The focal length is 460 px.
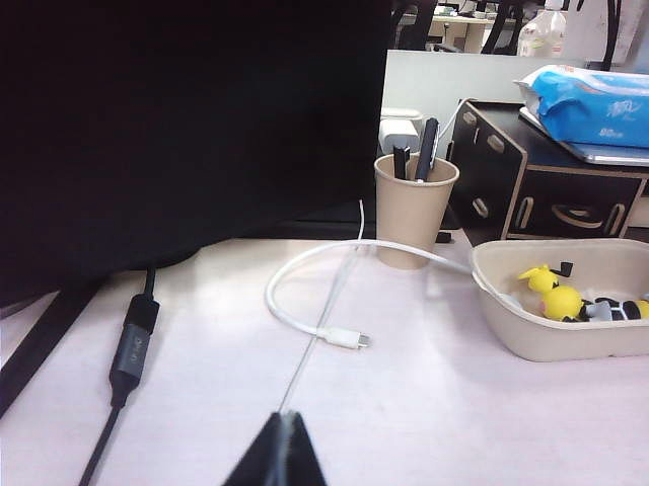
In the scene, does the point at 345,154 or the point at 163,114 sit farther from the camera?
the point at 345,154

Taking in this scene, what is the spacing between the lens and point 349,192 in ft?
1.428

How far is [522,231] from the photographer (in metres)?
0.406

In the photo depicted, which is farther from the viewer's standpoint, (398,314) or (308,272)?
(308,272)

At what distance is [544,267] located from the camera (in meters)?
0.376

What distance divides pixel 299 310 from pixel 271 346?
47 millimetres

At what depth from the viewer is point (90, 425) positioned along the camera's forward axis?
27.1cm

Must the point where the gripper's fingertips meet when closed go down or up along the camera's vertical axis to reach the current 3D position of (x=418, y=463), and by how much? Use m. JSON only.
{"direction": "down", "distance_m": 0.086}

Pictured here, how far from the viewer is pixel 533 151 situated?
1.318ft

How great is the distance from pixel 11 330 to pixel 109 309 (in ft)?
0.212

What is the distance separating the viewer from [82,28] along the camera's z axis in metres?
0.243

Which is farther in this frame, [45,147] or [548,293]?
[548,293]

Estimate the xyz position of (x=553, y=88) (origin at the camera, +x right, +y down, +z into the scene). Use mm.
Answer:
(199, -141, 419)

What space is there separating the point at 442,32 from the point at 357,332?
12.016ft

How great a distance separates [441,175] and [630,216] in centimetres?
16.4

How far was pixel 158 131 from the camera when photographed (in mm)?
294

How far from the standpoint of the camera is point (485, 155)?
45.4cm

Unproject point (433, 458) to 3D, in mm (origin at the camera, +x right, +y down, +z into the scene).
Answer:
(57, 122, 264)

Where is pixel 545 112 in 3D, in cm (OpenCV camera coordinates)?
(18.6, -11.5, 40.6)

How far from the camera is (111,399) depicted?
288 mm

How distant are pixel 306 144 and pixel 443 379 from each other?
208 mm

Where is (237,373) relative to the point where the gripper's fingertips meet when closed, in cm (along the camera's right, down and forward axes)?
(-5.5, 5.0, 21.8)

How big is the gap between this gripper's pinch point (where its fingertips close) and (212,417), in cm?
20.7

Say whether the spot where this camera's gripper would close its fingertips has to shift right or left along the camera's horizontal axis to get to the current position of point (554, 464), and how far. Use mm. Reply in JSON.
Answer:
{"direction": "right", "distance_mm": 136}

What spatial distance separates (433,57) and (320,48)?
26.1 centimetres

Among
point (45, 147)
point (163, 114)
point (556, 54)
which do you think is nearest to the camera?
point (45, 147)

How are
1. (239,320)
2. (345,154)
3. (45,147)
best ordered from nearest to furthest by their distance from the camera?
1. (45,147)
2. (239,320)
3. (345,154)
